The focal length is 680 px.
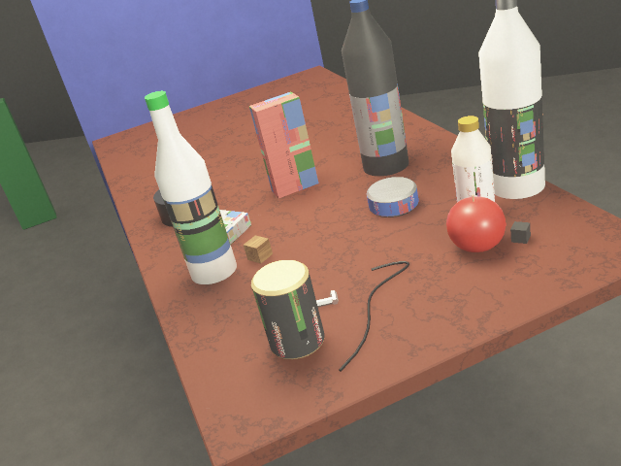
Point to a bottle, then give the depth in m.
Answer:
(189, 199), 0.996 m

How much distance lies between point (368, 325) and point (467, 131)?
0.33 metres

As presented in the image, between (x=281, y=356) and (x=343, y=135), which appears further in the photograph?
(x=343, y=135)

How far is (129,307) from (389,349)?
1.75 meters

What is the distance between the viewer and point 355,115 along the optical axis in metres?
1.23

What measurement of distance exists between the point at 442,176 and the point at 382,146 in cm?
12.1

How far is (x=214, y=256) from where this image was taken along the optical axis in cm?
105.1

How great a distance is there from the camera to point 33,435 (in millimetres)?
1957

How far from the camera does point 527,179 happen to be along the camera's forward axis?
1.08m

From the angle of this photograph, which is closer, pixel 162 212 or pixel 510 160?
pixel 510 160

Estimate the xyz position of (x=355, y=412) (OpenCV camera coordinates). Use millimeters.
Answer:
(53, 209, 796)

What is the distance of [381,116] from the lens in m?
1.21

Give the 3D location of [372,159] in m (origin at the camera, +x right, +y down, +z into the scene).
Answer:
(0.114, -0.135, 1.256)

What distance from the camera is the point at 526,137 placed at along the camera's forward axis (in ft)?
3.42

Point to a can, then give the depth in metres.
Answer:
(392, 197), 1.115 metres

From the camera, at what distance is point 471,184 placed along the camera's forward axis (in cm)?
103.9

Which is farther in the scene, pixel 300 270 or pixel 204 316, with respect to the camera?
pixel 204 316

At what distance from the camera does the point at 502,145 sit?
106.0 centimetres

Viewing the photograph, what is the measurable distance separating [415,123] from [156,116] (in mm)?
659
